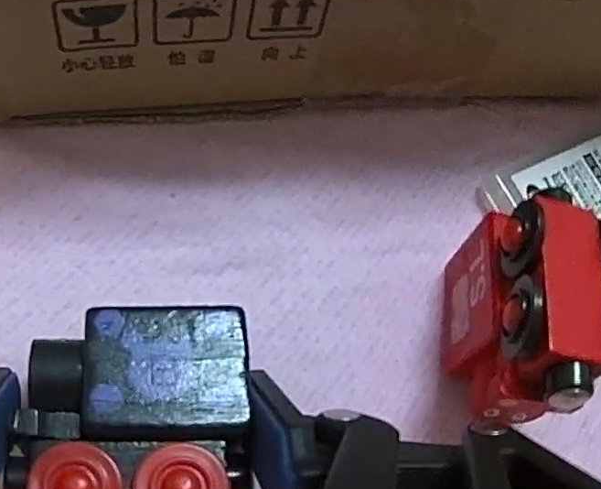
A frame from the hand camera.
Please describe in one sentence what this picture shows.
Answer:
Two toy trains, one black and one red, are near dark gripper parts on a pink cloth, with a cardboard box at the top of the view.
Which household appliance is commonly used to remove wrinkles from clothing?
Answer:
An iron
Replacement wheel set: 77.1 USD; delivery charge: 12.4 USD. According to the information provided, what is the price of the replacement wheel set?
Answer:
77.1 USD
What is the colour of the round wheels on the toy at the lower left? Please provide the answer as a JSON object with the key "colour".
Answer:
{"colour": "red"}
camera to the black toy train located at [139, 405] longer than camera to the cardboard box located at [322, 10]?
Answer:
no
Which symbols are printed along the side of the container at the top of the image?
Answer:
The printed symbols are a glass, an umbrella and a pair of upward arrows.
